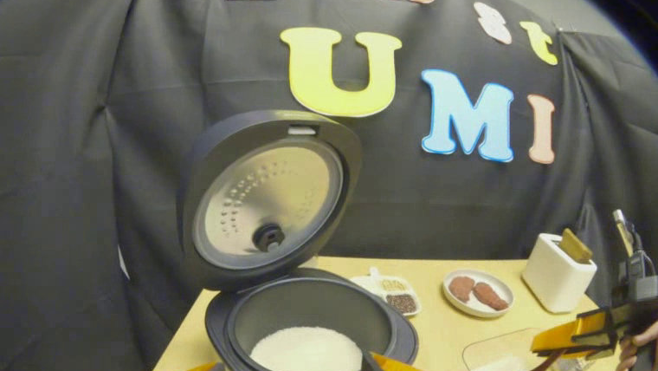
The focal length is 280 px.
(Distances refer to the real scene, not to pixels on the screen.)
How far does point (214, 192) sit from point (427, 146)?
685 millimetres

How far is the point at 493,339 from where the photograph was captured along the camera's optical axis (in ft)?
1.431

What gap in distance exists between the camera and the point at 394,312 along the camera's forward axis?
0.350 metres

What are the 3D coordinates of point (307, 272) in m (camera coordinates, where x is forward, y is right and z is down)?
(0.431, -0.033, 0.161)

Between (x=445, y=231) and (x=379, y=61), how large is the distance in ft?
2.075

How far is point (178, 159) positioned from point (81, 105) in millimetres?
362

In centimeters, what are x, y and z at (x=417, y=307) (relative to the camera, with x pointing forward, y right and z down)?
(55.4, 21.4, 30.4)

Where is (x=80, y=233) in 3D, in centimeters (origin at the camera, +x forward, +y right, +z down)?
(49.4, -63.9, 10.7)

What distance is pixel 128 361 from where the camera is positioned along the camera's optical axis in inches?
20.52

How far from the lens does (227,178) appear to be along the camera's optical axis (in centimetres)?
27.0

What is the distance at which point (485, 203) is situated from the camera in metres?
0.865

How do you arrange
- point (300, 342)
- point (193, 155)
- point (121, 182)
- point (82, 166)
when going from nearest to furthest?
point (193, 155) → point (300, 342) → point (82, 166) → point (121, 182)

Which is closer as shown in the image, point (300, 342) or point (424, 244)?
point (300, 342)

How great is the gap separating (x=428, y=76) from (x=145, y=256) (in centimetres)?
110.5

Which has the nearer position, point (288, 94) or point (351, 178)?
point (351, 178)

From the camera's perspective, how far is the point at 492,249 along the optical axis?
91.4 centimetres

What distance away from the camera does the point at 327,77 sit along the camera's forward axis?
2.402 ft

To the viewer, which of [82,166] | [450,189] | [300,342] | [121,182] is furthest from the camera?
[450,189]

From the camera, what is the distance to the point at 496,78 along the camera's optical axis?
782 mm

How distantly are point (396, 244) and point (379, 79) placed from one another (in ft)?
1.874

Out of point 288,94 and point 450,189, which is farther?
point 450,189

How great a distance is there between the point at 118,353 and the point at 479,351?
0.976m

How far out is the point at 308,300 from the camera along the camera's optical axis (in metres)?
0.407
